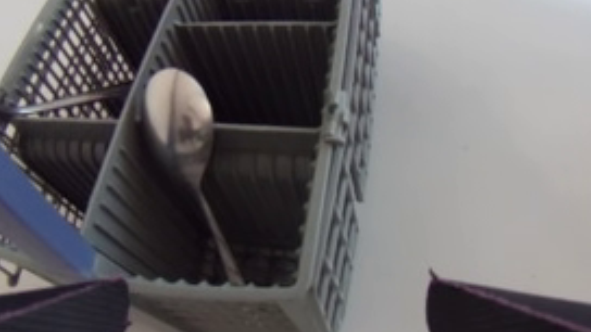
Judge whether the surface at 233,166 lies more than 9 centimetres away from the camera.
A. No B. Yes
B
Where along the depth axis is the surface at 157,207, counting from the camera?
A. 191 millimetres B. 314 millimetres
A
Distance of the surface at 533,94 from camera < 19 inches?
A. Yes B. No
A
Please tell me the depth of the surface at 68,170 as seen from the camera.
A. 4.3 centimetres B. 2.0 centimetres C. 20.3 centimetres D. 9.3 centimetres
C
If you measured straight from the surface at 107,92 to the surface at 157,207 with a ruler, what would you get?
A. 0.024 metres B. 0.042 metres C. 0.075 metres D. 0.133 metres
C
